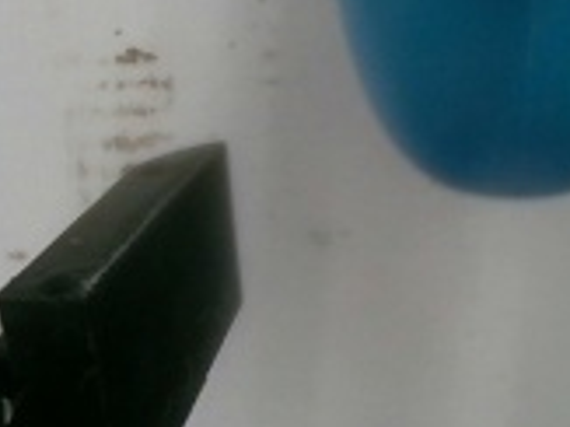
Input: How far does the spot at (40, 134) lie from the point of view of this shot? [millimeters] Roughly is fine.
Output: 331
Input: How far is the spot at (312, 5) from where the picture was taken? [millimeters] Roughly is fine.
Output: 299
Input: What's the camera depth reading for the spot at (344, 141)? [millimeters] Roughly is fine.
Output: 302
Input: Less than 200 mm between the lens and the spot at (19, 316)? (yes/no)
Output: yes
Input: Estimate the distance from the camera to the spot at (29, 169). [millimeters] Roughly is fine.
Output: 333
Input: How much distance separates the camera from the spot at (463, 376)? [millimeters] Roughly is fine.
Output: 300
